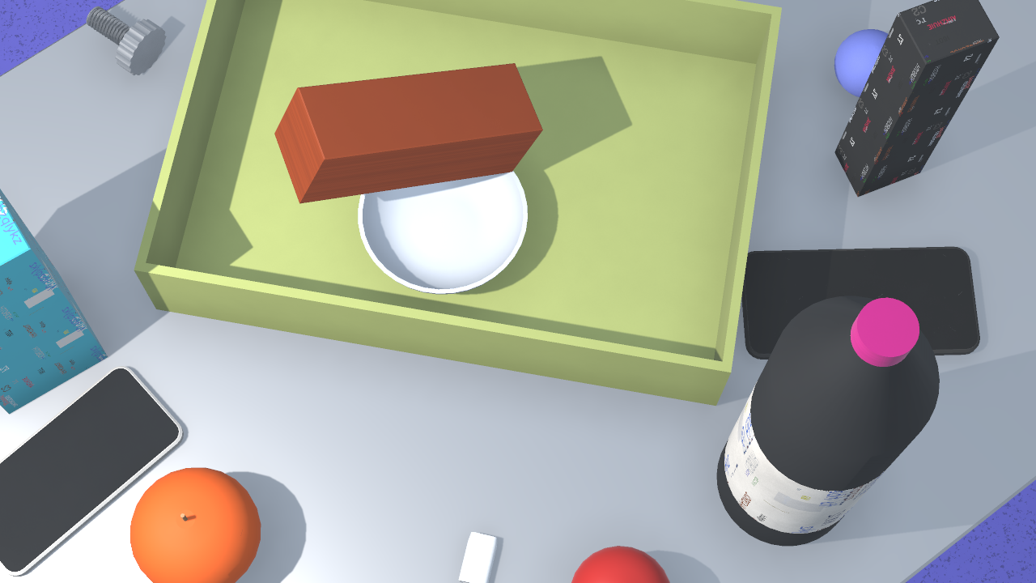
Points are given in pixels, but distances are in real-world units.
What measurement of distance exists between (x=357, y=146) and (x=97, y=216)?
0.23 m

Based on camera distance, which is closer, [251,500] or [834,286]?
[251,500]

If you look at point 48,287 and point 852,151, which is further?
point 852,151

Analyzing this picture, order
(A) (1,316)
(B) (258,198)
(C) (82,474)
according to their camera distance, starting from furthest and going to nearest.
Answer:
(B) (258,198), (C) (82,474), (A) (1,316)

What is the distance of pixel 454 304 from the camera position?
1.14m

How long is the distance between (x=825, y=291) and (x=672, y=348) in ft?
0.36

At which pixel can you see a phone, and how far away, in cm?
(862, 274), 114.4 cm

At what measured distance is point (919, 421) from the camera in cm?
86.9

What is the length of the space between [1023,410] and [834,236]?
0.17 metres

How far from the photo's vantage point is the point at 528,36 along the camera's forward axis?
1.21 meters

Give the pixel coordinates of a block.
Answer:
(405,131)

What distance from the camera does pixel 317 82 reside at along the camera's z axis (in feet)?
3.92

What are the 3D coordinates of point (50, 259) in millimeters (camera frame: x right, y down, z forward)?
(-317, -22, 1149)

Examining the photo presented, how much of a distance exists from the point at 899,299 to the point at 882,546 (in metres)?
0.17

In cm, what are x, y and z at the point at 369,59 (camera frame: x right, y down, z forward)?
(-10.5, -16.4, 120.0)

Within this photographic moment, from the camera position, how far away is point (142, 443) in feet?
3.60

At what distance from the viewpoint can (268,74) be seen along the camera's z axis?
1195 millimetres

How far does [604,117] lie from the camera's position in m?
1.19

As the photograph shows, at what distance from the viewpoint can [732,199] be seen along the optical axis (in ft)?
3.83
